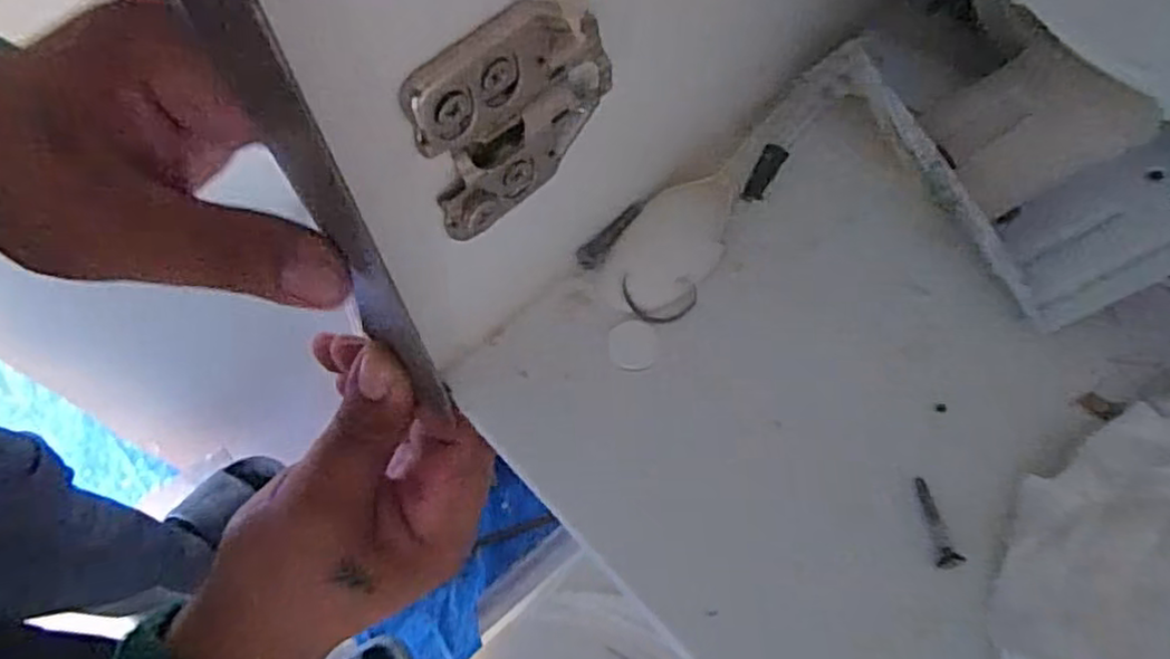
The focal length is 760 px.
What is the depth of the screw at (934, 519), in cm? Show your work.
Opposite edges: (913, 479), (958, 566)
Physical span ≈ 2.6 cm
Span in the image = √((958 - 913)² + (566 - 479)²) = 98 px
Distance from the camera = focal length · physical span / span in the image = 760 · 2.6 / 98 = 20.2 cm
